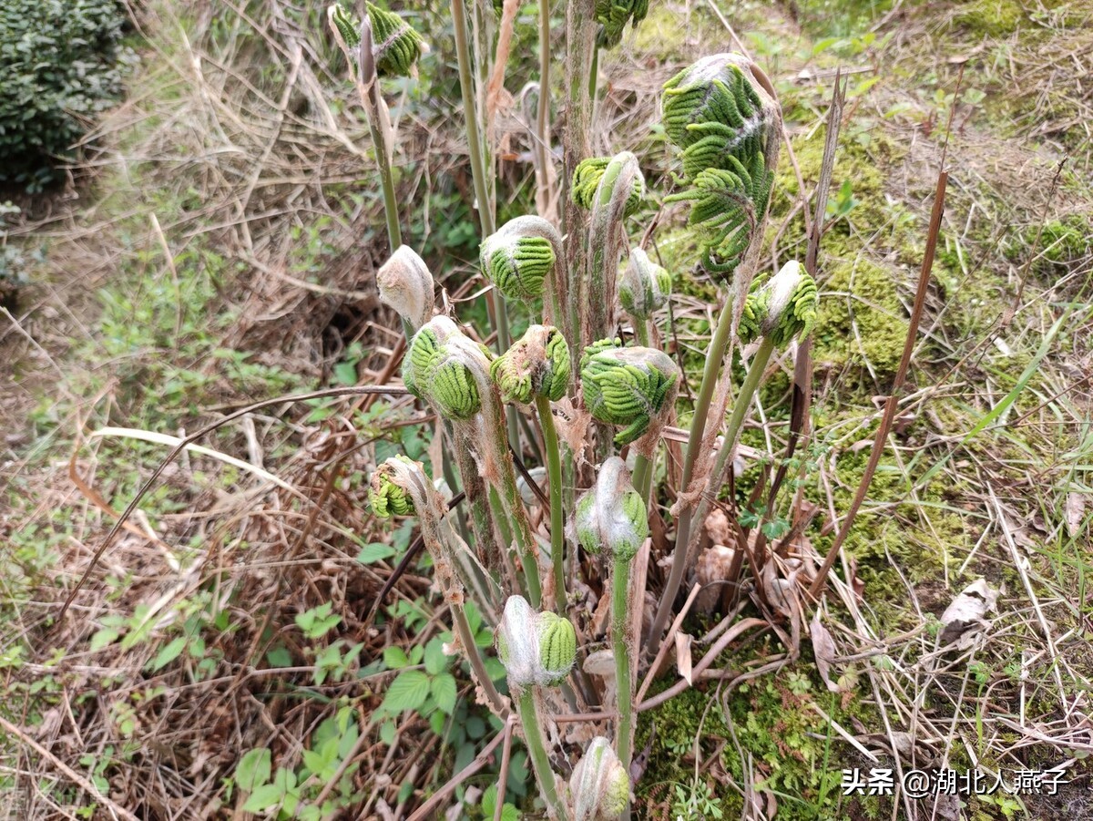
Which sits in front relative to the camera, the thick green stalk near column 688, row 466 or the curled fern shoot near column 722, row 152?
curled fern shoot
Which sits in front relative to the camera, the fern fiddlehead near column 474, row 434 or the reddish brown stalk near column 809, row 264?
fern fiddlehead
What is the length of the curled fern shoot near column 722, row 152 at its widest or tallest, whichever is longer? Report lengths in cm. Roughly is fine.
7
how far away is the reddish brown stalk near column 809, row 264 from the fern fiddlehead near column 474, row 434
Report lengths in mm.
144
